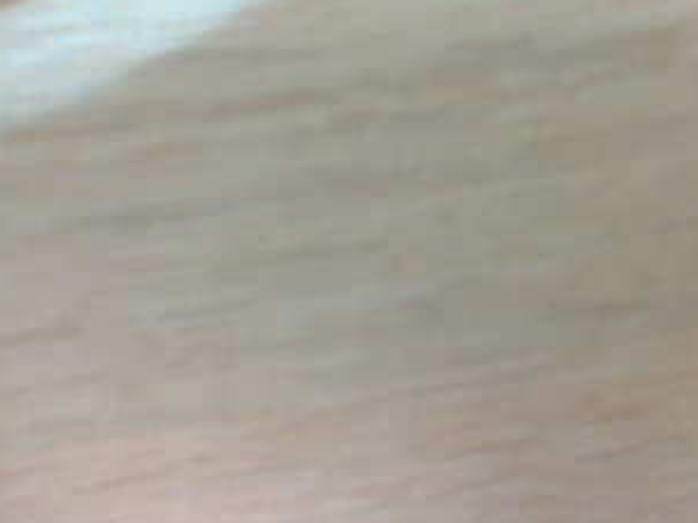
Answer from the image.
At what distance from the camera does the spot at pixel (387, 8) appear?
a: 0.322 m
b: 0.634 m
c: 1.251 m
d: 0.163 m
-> d
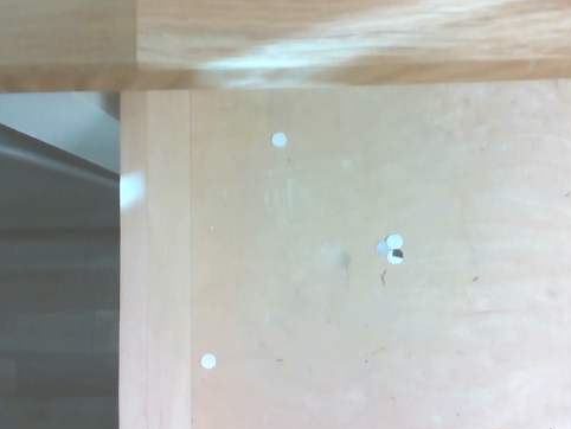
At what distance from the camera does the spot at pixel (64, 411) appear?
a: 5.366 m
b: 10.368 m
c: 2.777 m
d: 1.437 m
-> d
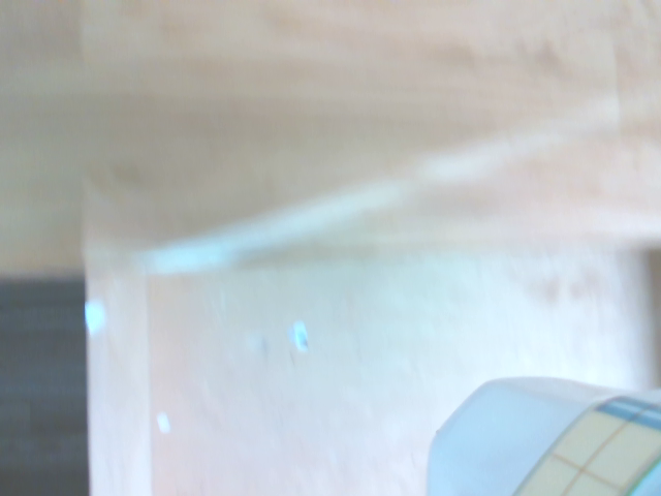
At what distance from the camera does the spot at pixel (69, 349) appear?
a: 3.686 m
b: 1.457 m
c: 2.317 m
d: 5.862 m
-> b
